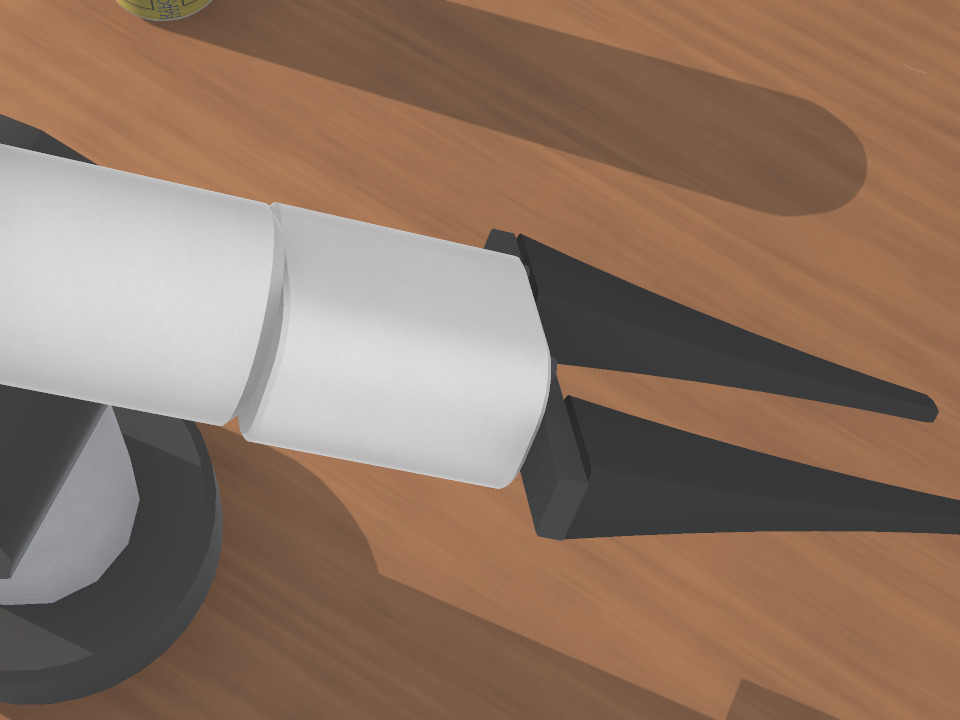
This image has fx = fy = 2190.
Q1. Is point (79, 97) more distant from the camera than 2 m? (yes/no)
A1. No.

Q2. How far does the camera sit from point (171, 564)? Measure in meters. Roughly is fine.
A2. 0.82 m.

Q3. Can you tell if point (186, 613) is more than 0.5 m away from the camera? (yes/no)
A3. Yes.

Q4. Compared with point (569, 382), is point (233, 341) farther from the camera? (yes/no)
A4. No.

Q5. What's the straight distance from point (79, 97) over to point (233, 341)? Measure in meters. Roughly is fine.
A5. 0.57 m.

Q6. At what distance from the camera does point (546, 417) appear? Measure in meters. Roughly is fine.
A6. 0.42 m.

Q7. From the camera, how far is point (18, 552)? Measure in meters. Roughly is fine.
A7. 0.68 m.

Q8. So how far is point (186, 613) from point (569, 382)? Measure in meters. Roughly is fine.
A8. 0.18 m.

